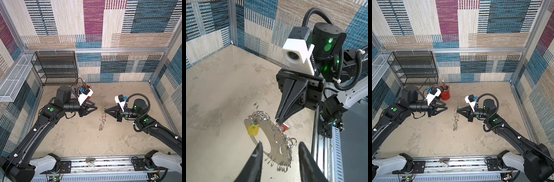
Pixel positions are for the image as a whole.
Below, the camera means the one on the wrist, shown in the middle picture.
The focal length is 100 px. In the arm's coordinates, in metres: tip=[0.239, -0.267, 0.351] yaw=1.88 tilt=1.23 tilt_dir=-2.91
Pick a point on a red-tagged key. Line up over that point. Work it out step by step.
Red-tagged key: pixel (284, 127)
Going straight down, the gripper lands at: (257, 179)
Gap right in the image: about 0.026 m
Gap up in the image: about 0.051 m
Image right, in the arm's axes = (cos(yaw), sin(yaw)) = (cos(1.88), sin(1.88)) = (-0.304, 0.953)
Image up, in the arm's axes = (-sin(yaw), cos(yaw)) = (-0.953, -0.304)
Move = gap right * image right + gap up * image up = 0.026 * (-0.304, 0.953) + 0.051 * (-0.953, -0.304) = (-0.057, 0.009) m
Target = tip + move = (0.239, -0.267) + (-0.057, 0.009) = (0.182, -0.258) m
Length of the move = sqrt((-0.057)^2 + 0.009^2) = 0.058 m
Lined up before the move (within 0.02 m)? 0.058 >= 0.02, so no
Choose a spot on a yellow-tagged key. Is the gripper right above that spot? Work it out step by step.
Yellow-tagged key: pixel (253, 130)
Going straight down, the gripper lands at: (257, 179)
Gap right in the image: about -0.030 m
Gap up in the image: about 0.060 m
Image right, in the arm's axes = (cos(yaw), sin(yaw)) = (cos(1.88), sin(1.88)) = (-0.304, 0.953)
Image up, in the arm's axes = (-sin(yaw), cos(yaw)) = (-0.953, -0.304)
Move = gap right * image right + gap up * image up = -0.030 * (-0.304, 0.953) + 0.060 * (-0.953, -0.304) = (-0.048, -0.047) m
Target = tip + move = (0.239, -0.267) + (-0.048, -0.047) = (0.191, -0.314) m
Length of the move = sqrt((-0.048)^2 + (-0.047)^2) = 0.067 m
Lined up (within 0.02 m)? 0.067 >= 0.02, so no
